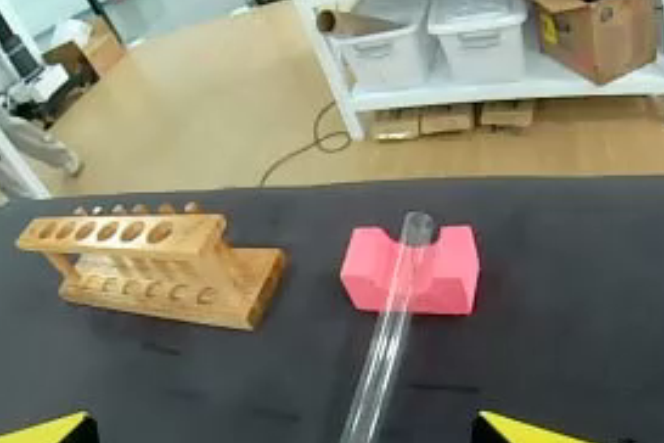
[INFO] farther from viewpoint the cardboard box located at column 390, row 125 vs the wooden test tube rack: The cardboard box
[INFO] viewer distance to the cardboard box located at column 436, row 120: 1.67 meters
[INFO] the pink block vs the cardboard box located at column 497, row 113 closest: The pink block
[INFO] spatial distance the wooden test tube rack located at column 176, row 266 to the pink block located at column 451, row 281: 0.23 meters
